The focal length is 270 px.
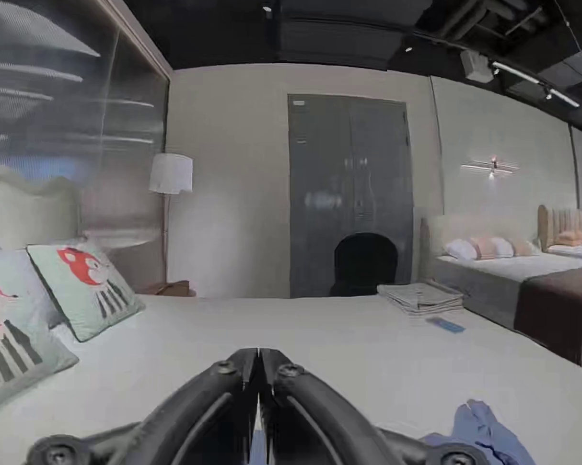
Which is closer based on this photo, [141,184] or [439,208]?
[141,184]

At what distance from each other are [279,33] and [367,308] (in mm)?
2660

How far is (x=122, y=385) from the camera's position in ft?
1.60

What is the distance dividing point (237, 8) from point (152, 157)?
7.508 ft

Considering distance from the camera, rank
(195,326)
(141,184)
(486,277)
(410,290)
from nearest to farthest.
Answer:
(195,326)
(410,290)
(486,277)
(141,184)

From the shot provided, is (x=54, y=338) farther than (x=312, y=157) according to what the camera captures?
No

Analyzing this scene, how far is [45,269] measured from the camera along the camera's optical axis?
2.220 feet

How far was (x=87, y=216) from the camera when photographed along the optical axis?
142.0 centimetres

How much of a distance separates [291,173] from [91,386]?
2650 mm

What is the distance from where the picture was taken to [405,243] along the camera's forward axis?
3005mm

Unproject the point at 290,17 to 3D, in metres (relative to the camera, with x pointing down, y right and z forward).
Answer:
(-2.013, 0.043, 2.035)

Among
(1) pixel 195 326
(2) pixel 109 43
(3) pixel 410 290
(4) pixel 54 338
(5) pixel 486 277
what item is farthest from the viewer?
(5) pixel 486 277

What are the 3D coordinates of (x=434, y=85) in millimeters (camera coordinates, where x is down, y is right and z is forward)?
(-1910, 1902, 2935)

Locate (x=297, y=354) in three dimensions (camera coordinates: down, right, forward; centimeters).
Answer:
(34.5, 2.4, 72.2)

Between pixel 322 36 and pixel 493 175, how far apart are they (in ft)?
9.16

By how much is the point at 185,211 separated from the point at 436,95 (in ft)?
11.18

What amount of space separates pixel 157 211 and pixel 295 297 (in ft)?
5.63

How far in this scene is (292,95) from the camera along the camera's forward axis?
283.1cm

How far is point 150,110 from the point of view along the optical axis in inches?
91.77

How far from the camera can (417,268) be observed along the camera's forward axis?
9.917 ft

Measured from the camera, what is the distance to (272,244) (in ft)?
9.40

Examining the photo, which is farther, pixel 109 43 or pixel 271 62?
pixel 271 62

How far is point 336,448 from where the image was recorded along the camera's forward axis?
5.4 cm
